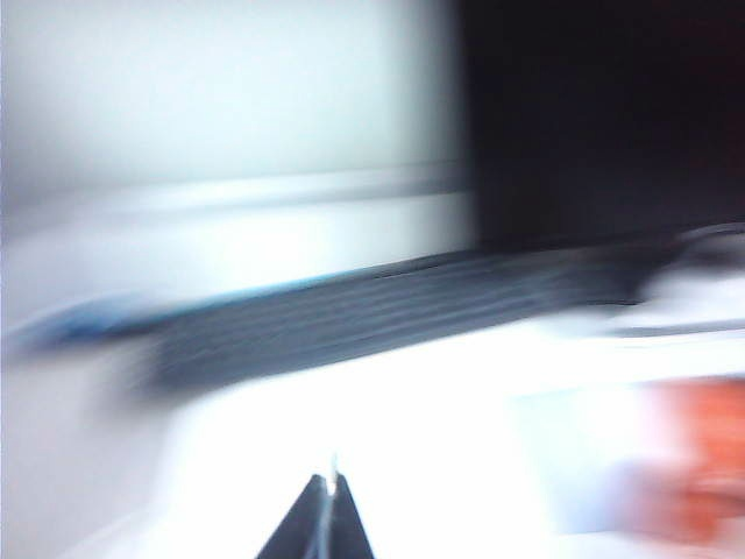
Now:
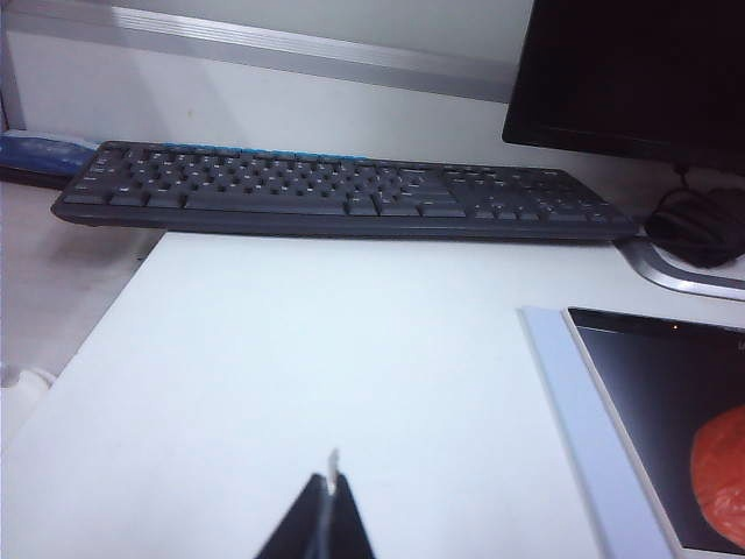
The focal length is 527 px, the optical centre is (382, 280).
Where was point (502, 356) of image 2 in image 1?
[462, 459]
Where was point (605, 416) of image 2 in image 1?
[539, 499]
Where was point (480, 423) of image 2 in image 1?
[447, 527]
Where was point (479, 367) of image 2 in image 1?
[444, 474]
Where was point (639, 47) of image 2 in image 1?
[525, 177]
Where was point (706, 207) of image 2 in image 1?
[623, 262]
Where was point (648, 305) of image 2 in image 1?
[579, 373]
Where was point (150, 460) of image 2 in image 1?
out of view
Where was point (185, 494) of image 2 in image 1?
out of view
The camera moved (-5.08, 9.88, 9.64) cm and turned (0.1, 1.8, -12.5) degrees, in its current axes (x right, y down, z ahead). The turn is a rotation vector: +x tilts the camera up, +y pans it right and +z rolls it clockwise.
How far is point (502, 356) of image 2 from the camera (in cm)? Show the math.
Match in image 1: (462, 459)
Lens distortion: small
Without the rotation = (462, 459) rotated by (-0.1, -1.8, 12.5) degrees = (405, 471)
Shift in y = 471 - 356 = 115 px
Pixels from centre = 471 - 280 = 191 px
Depth = (focal length * move down - pixels from centre * move ahead) / shift = (527 * 9.88 - 191 * 9.64) / 115 = (5206.76 - 1841.24) / 115 = 3365.52 / 115 = 29.3 cm
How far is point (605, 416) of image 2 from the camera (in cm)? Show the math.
Match in image 1: (539, 499)
Lens distortion: small
Without the rotation = (539, 499) rotated by (-0.1, -1.8, 12.5) degrees = (471, 525)
Shift in x = 471 - 605 = -134 px
Pixels from centre = 471 - 382 = 89 px
Depth = (focal length * move right - pixels from centre * move ahead) / shift = (527 * (-5.08) - 89 * 9.64) / (-134) = (-2677.16 - 857.96) / (-134) = -3535.12 / (-134) = 26.4 cm
